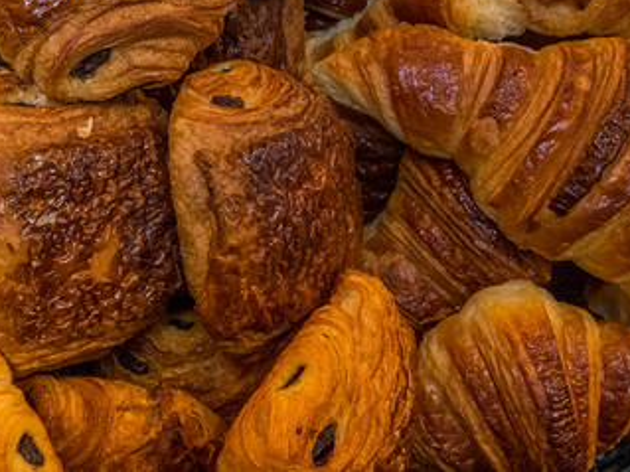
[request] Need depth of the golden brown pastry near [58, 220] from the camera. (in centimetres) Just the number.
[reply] 42.0
